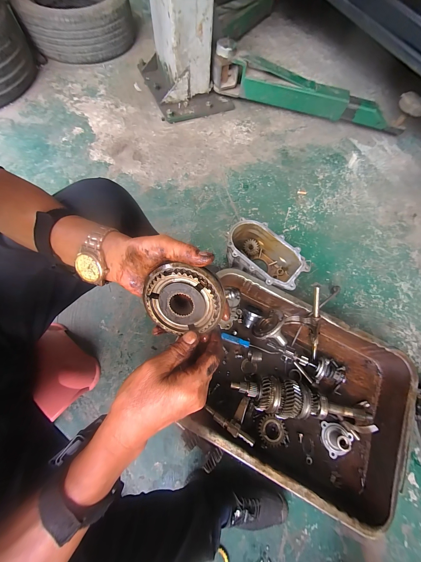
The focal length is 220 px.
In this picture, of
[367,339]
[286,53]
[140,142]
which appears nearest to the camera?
[367,339]

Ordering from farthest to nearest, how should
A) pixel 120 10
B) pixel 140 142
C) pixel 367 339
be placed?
pixel 120 10 → pixel 140 142 → pixel 367 339

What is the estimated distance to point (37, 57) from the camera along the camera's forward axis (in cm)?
108.7

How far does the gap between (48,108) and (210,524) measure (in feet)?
5.170

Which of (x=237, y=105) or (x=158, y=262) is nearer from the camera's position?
(x=158, y=262)

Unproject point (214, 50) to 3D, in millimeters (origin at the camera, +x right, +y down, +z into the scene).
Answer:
(19, -991, 937)

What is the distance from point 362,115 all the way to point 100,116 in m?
1.216

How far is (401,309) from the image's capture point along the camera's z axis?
29.58 inches

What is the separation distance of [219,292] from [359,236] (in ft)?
2.899

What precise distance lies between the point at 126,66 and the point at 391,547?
2.070m

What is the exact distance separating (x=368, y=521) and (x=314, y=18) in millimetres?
2298

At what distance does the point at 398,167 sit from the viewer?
1011 millimetres

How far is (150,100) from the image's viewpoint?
3.530ft

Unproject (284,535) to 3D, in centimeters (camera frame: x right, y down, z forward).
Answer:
(18.3, 62.6, 52.0)

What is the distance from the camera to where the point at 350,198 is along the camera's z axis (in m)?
0.935

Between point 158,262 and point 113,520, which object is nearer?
point 158,262

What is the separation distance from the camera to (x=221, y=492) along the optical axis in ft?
1.541

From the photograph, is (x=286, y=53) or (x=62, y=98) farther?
(x=286, y=53)

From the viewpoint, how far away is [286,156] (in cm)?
101.1

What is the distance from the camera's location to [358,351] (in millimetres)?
668

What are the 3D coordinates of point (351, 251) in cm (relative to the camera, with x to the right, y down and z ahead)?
(55.0, -11.2, 83.5)

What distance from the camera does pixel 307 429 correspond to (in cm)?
60.8

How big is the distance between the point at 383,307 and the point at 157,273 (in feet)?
2.798
